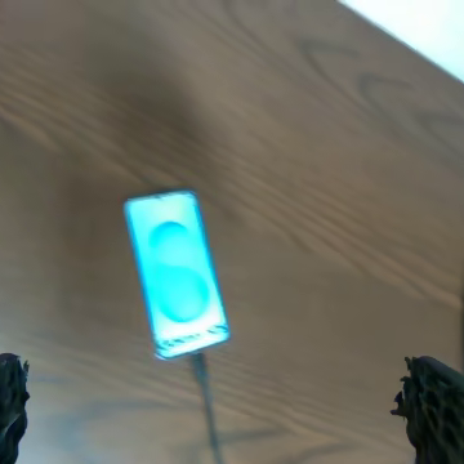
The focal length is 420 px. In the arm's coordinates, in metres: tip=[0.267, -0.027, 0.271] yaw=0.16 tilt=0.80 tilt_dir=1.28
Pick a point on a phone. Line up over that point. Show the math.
Phone: pixel (174, 262)
Spot straight below the gripper: (73, 348)
Gap right in the picture ~ 0.081 m
Gap up in the picture ~ 0.077 m
Picture right, in the arm's axes = (cos(yaw), sin(yaw)) = (cos(0.16), sin(0.16)) = (0.987, 0.159)
Picture up, in the arm's axes = (-sin(yaw), cos(yaw)) = (-0.159, 0.987)
Move = gap right * picture right + gap up * picture up = 0.081 * (0.987, 0.159) + 0.077 * (-0.159, 0.987) = (0.068, 0.089) m
New position = tip + move = (0.267, -0.027) + (0.068, 0.089) = (0.335, 0.062) m
Distance to move = sqrt(0.068**2 + 0.089**2) = 0.112 m
Lined up before the move (within 0.02 m)? 0.112 >= 0.02, so no
